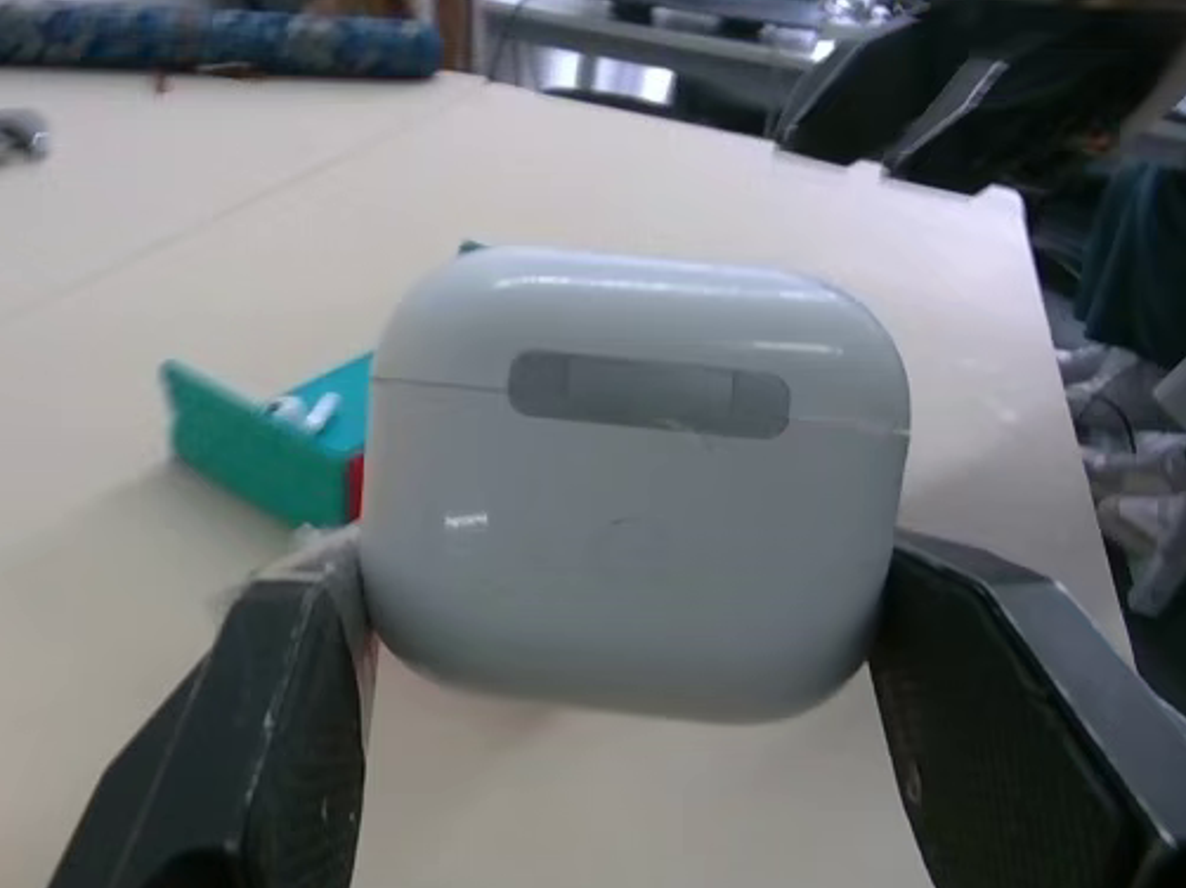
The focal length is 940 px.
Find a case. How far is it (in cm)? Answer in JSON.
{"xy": [636, 480], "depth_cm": 8.6}
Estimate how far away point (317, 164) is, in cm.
54.4
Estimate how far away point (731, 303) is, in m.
0.084
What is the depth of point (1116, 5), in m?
0.198
